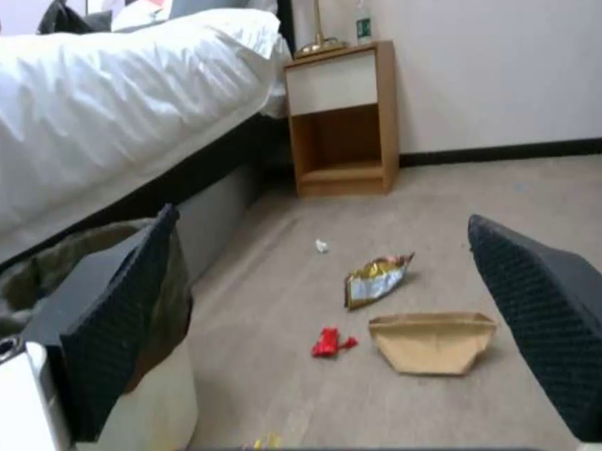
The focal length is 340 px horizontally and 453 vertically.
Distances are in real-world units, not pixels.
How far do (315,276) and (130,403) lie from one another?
55.4 cm

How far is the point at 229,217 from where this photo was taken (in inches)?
49.92

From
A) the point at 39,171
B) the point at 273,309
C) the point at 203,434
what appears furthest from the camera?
the point at 273,309

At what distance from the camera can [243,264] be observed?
1062 mm

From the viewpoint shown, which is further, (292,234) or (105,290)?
(292,234)

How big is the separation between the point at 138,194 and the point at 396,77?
1107 millimetres

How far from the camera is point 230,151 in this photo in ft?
3.824

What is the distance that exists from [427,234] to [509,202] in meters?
0.310

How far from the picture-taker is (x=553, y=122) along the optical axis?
1302 millimetres

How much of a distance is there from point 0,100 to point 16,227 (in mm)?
164

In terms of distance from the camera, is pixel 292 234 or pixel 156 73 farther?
pixel 292 234

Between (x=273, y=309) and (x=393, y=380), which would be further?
(x=273, y=309)

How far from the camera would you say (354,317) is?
0.752 meters

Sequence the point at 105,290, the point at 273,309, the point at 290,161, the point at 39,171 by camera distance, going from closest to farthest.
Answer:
the point at 105,290 → the point at 39,171 → the point at 273,309 → the point at 290,161

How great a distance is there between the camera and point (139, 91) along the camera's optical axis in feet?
2.646

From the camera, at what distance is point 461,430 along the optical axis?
487 millimetres

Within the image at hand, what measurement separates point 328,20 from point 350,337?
46.26 inches

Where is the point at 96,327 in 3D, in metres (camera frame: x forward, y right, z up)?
(0.073, -0.044, -0.017)

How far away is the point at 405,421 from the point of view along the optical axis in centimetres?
51.8

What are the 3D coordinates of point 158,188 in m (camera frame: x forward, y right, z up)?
(0.901, -0.377, 0.074)

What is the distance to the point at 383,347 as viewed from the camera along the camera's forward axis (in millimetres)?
616

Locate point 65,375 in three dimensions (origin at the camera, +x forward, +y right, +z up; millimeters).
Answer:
(67, -47, -22)

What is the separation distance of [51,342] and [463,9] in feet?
5.083
